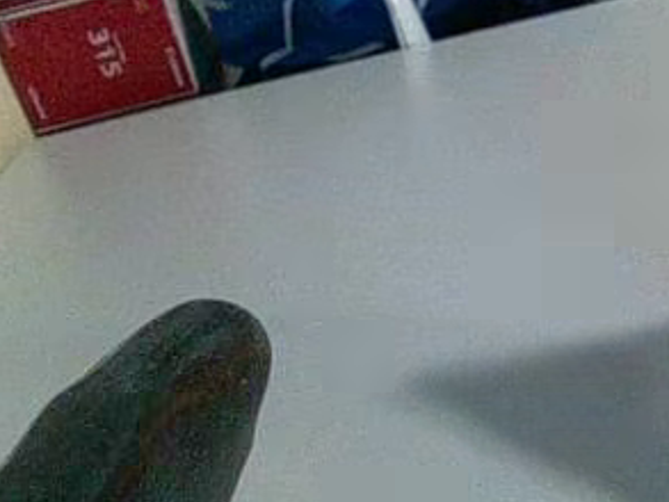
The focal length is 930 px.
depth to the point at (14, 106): 85 cm
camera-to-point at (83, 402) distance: 8 cm
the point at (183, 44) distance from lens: 86 cm
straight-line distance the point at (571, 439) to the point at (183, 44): 67 cm
